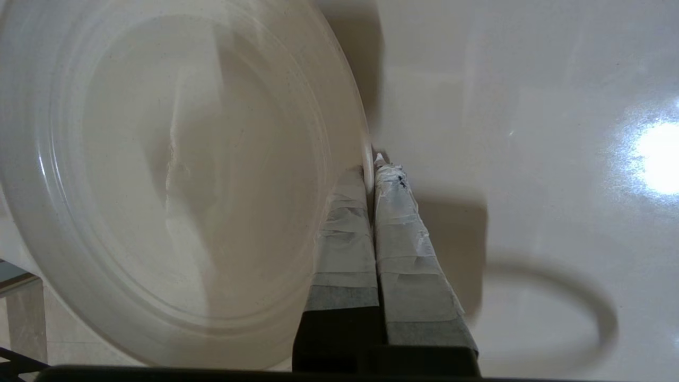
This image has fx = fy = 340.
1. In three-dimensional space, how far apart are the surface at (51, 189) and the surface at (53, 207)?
~0.010 m
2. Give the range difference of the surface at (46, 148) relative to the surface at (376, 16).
~0.061 m
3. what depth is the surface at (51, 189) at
~0.200 m
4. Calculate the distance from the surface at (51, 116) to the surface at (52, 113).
~0.002 m
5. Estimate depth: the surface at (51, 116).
~0.191 m
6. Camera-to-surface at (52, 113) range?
~0.190 m
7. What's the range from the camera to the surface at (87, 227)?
~0.202 m
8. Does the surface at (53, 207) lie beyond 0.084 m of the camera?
yes
